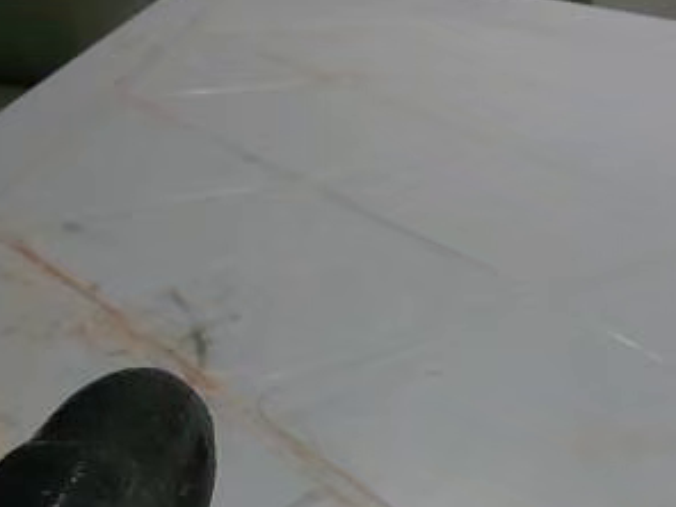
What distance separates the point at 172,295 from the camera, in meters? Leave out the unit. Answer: 0.268
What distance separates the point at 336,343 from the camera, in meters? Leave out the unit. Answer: 0.253
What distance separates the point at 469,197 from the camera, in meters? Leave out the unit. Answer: 0.361
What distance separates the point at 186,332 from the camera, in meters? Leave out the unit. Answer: 0.251
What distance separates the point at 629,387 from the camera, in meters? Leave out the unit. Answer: 0.245
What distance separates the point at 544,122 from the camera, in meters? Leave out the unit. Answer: 0.466
